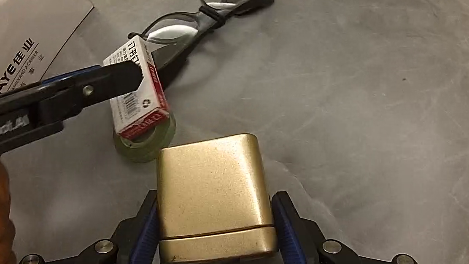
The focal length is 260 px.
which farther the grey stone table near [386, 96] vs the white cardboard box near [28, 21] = The white cardboard box
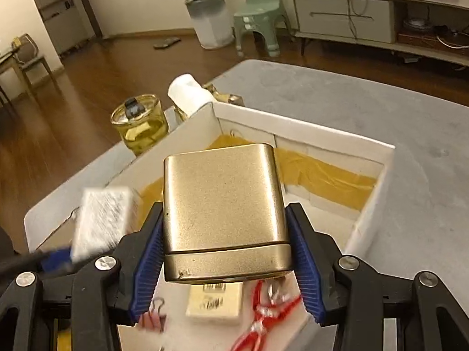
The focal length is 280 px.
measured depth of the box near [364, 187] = 0.250 metres
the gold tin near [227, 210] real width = 0.045 metres
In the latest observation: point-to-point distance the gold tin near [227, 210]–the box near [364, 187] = 0.204 metres
